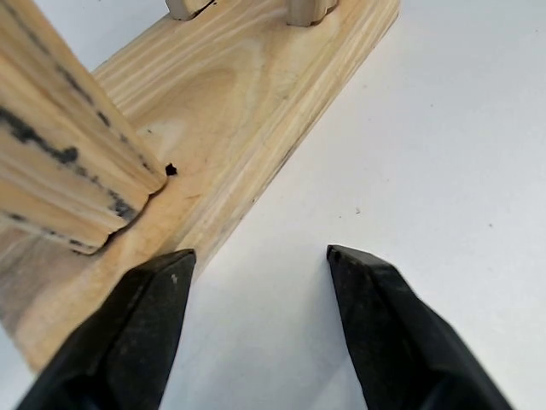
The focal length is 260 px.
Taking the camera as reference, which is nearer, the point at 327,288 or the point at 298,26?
the point at 327,288

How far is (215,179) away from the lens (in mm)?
101

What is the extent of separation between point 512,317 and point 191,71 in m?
0.182

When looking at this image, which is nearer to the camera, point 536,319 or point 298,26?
point 536,319

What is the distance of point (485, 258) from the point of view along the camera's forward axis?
9.1 centimetres

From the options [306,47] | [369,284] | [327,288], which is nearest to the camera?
[369,284]

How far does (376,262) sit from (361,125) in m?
0.083

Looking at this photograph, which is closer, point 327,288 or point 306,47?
point 327,288

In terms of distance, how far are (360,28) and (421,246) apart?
0.408ft

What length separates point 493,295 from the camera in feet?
0.278

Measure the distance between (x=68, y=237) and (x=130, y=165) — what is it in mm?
31

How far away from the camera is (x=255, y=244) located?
0.112 metres

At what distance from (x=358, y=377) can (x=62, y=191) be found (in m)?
0.104

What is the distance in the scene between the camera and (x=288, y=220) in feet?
0.372

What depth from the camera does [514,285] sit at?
0.085 meters

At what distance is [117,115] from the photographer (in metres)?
0.083

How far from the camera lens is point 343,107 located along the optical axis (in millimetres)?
137

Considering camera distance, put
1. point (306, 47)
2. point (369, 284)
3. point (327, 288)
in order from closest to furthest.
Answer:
point (369, 284) < point (327, 288) < point (306, 47)

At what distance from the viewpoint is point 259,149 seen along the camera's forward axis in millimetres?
111

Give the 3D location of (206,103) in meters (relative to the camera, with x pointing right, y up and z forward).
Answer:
(-0.030, 0.061, 0.127)

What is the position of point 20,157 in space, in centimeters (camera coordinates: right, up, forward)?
(-6.4, 1.8, 6.6)

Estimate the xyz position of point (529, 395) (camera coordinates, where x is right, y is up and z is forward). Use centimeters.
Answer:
(7.4, -4.7, 7.0)
